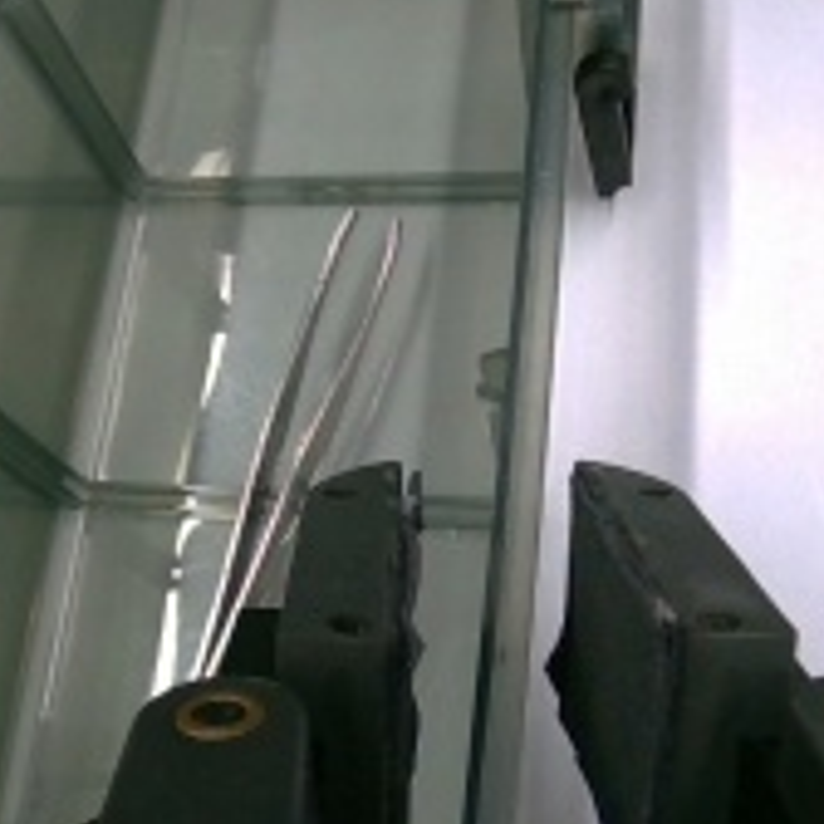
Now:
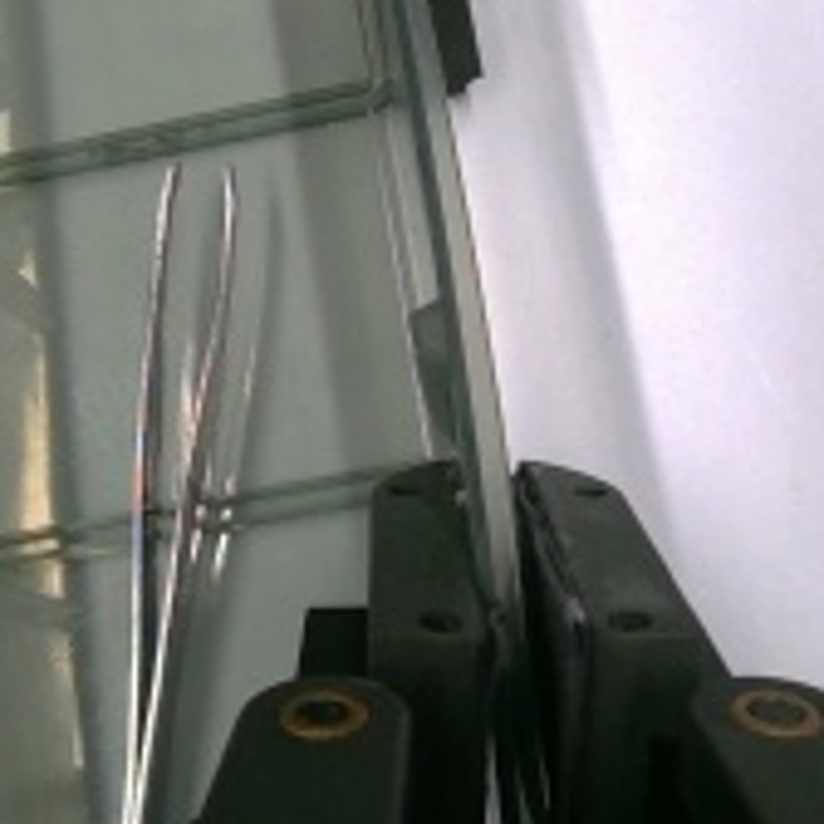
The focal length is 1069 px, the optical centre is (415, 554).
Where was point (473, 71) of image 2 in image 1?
[623, 180]
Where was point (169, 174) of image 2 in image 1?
[346, 217]
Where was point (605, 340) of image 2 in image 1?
[683, 433]
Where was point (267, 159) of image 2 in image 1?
[428, 221]
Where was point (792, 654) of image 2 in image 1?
hidden
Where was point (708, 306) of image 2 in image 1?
[781, 423]
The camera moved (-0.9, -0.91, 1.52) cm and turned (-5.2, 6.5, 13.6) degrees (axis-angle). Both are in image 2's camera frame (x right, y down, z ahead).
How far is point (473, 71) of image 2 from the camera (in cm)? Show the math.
In image 1: (623, 180)
Lens distortion: small
Without the rotation = (623, 180) rotated by (5.2, -6.5, -13.6) degrees = (399, 47)
Parallax in x = 399 - 473 = -74 px
Pixels from centre = 399 - 415 = -16 px
Depth = (focal length * move right - pixels from centre * move ahead) / parallax = (1069 * (-0.9) - (-16) * 1.52) / (-74) = (-962.1 - (-24.32)) / (-74) = -937.78 / (-74) = 12.7 cm
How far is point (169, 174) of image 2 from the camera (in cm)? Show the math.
In image 1: (346, 217)
Lens distortion: small
Without the rotation = (346, 217) rotated by (5.2, -6.5, -13.6) degrees = (126, 142)
Parallax in x = 126 - 169 = -43 px
Pixels from centre = 126 - 415 = -289 px
Depth = (focal length * move right - pixels from centre * move ahead) / parallax = (1069 * (-0.9) - (-289) * 1.52) / (-43) = (-962.1 - (-439.28)) / (-43) = -522.82 / (-43) = 12.2 cm
